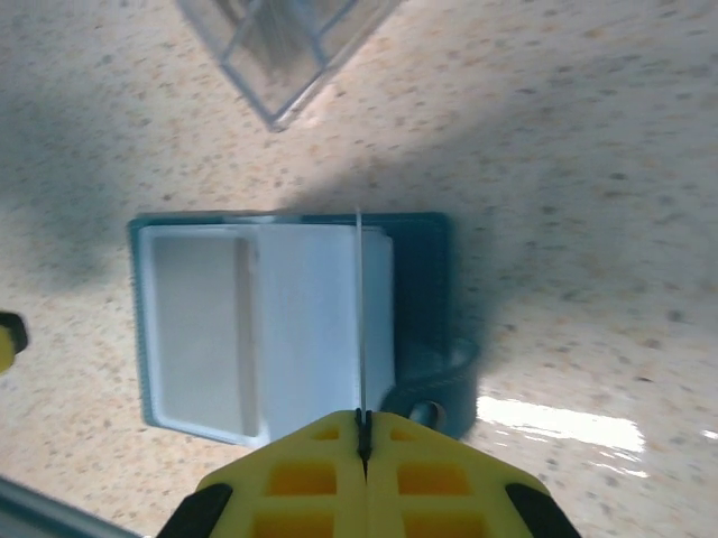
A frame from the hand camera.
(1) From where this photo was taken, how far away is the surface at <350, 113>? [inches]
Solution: 6.4 in
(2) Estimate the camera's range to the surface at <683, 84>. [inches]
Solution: 4.7 in
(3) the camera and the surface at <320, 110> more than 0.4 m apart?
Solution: no
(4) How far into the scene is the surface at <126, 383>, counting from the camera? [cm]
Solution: 23.5 cm
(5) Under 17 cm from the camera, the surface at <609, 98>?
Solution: yes
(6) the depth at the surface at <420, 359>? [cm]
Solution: 15.8 cm
